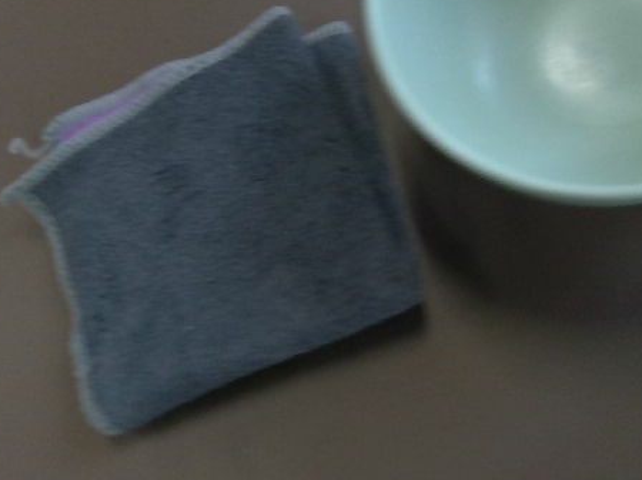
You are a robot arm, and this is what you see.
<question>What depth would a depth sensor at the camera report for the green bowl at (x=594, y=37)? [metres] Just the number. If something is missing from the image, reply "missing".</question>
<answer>0.211</answer>
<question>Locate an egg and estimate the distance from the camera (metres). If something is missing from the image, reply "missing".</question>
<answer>missing</answer>
